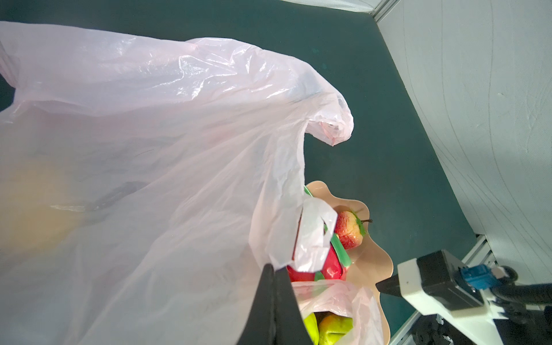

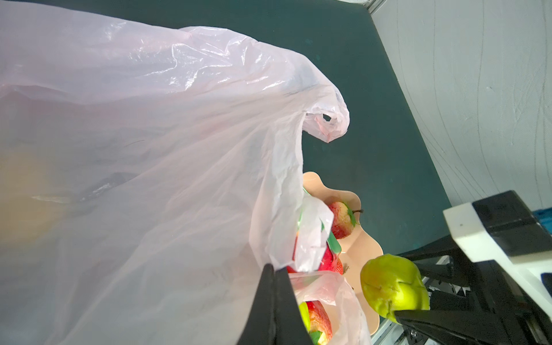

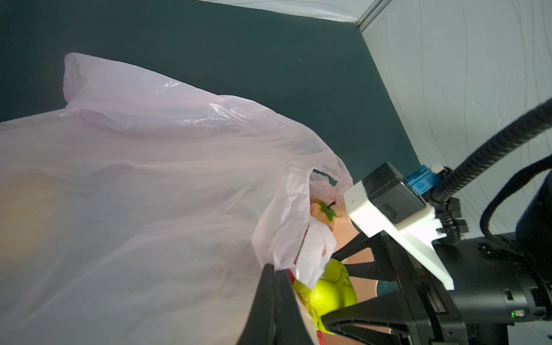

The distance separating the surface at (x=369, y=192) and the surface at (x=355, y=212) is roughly 1.7 cm.
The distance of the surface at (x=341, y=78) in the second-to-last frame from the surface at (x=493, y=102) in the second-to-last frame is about 38.1 cm.
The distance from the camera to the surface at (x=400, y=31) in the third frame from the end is 61.8 cm.
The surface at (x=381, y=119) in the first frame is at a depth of 50.9 cm.
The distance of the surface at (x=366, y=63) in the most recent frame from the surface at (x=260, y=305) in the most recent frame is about 70.7 cm.
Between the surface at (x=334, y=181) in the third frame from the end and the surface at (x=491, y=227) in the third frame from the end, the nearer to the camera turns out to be the surface at (x=334, y=181) in the third frame from the end.
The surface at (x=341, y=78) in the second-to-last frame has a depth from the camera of 48.1 cm.
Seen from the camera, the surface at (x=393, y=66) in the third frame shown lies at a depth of 63.4 cm.
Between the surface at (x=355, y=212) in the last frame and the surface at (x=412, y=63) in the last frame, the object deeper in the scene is the surface at (x=412, y=63) in the last frame.
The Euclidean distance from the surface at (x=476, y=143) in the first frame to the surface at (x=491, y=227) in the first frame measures 22.3 cm.
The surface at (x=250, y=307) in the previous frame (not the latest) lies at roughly 24.5 cm from the camera.
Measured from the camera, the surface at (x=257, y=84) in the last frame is 40.3 cm away.
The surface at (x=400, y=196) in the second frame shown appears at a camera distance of 48.2 cm.
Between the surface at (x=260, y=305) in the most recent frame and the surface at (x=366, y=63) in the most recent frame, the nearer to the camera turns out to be the surface at (x=260, y=305) in the most recent frame.
